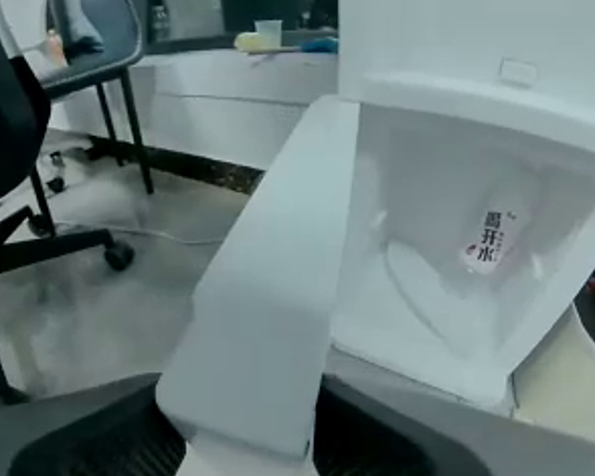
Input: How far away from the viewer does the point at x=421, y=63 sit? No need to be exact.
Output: Relative to the camera, the point at x=421, y=63 sits at a depth of 24 cm.
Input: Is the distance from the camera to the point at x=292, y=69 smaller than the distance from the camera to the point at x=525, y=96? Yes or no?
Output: no
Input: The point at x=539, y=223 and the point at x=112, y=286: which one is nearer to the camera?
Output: Between the point at x=539, y=223 and the point at x=112, y=286, the one that comes first in depth is the point at x=539, y=223.
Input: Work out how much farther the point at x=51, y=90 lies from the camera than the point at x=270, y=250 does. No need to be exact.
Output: Measured from the camera, the point at x=51, y=90 sits behind the point at x=270, y=250 by 44 cm.
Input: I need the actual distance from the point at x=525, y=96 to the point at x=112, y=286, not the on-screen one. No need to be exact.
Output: Going straight from the point at x=525, y=96 to the point at x=112, y=286 covers 74 cm.
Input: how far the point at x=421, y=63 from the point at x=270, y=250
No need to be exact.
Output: The distance from the point at x=421, y=63 to the point at x=270, y=250 is 24 cm.
